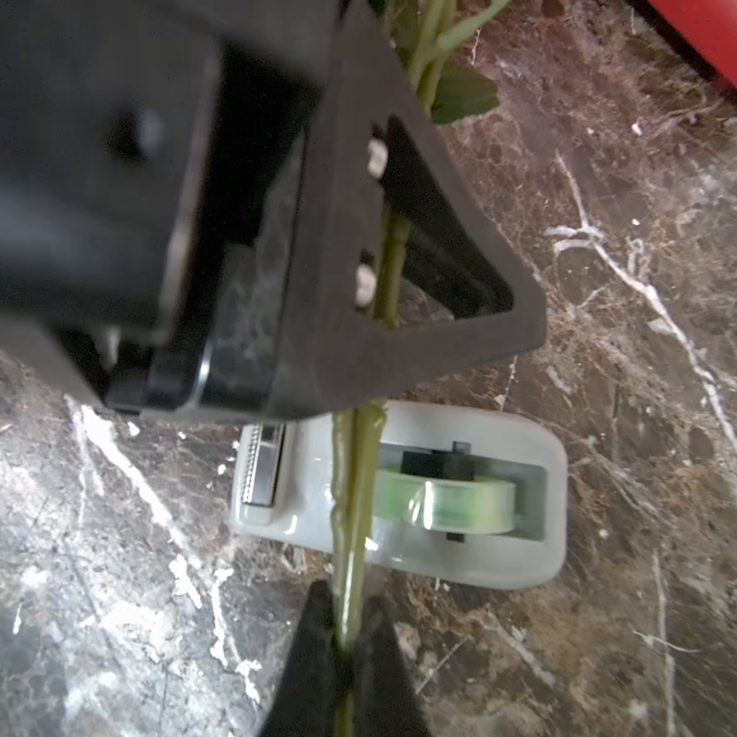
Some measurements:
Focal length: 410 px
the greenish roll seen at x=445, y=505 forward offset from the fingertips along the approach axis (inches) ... 1.0
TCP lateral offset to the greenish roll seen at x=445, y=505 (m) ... right 0.028
